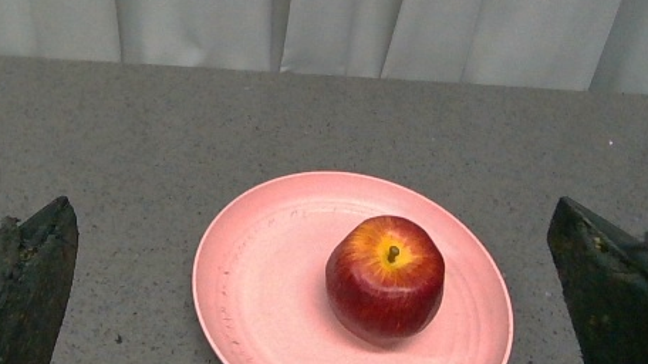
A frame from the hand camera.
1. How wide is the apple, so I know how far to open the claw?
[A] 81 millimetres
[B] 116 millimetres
A
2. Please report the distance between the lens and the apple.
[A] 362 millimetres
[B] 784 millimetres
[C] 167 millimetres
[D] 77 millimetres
A
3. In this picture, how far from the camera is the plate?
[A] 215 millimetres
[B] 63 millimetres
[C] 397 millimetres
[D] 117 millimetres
C
